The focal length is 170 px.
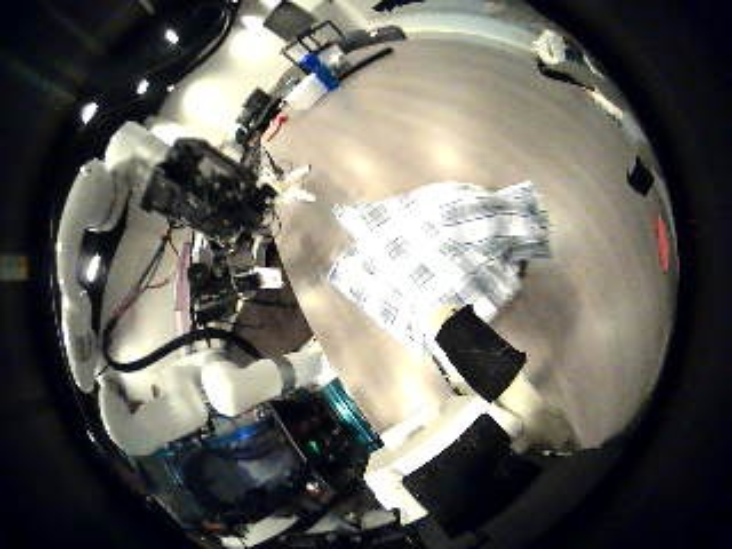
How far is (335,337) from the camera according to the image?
0.36 m

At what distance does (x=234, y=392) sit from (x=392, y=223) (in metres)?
0.42

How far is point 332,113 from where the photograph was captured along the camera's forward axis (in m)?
0.51

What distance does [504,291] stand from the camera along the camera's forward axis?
18.4cm

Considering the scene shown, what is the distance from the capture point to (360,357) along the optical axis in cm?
32.4

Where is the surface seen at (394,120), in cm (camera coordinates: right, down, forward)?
(9.2, -39.7, 36.0)

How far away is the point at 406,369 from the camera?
0.28 metres

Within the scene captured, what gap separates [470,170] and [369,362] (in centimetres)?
41.4

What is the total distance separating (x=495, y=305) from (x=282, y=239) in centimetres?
55.8

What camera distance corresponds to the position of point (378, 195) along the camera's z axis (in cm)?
35.4

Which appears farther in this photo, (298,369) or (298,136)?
(298,136)

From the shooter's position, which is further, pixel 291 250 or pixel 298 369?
pixel 291 250

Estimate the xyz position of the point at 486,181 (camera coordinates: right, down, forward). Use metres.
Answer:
(0.223, -0.156, 0.241)

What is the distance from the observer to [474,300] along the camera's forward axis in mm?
205

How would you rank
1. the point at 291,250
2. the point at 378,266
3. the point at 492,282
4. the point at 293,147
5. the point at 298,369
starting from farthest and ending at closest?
the point at 293,147 > the point at 291,250 > the point at 298,369 > the point at 378,266 > the point at 492,282

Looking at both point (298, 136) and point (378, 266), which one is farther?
point (298, 136)

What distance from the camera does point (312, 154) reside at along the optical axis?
517mm

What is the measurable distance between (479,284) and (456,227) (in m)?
0.09

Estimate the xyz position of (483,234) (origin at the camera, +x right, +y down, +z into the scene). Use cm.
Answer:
(16.9, -4.8, 20.1)

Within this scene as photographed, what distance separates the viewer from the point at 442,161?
0.940ft

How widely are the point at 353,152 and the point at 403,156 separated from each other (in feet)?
0.52

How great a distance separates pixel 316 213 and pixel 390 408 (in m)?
0.49

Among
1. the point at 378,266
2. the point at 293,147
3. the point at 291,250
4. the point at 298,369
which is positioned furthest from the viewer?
the point at 293,147
